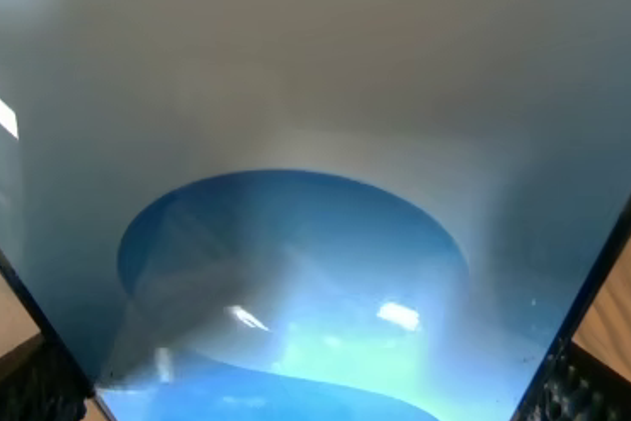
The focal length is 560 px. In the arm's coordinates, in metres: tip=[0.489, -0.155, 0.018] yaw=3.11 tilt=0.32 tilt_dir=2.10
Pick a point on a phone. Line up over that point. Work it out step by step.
Phone: at (292, 98)
Where the gripper would land: (304, 360)
Offset right in the image ~ -0.001 m
Offset up in the image ~ 0.055 m
Image right, in the arm's axes = (cos(yaw), sin(yaw)) = (cos(3.11), sin(3.11)) = (-1.000, 0.032)
Image up, in the arm's axes = (-sin(yaw), cos(yaw)) = (-0.032, -1.000)
Move = offset right * image right + offset up * image up = -0.001 * (-1.000, 0.032) + 0.055 * (-0.032, -1.000) = (-0.001, -0.055) m
New position = tip + move = (0.489, -0.155) + (-0.001, -0.055) = (0.488, -0.210) m
Length of the move = sqrt((-0.001)**2 + (-0.055)**2) = 0.055 m
Lined up to begin with (within 0.02 m)? 0.055 >= 0.02, so no
